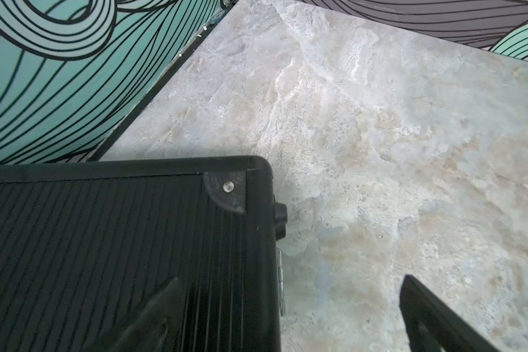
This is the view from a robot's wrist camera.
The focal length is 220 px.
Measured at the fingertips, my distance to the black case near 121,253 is 9.6 centimeters.
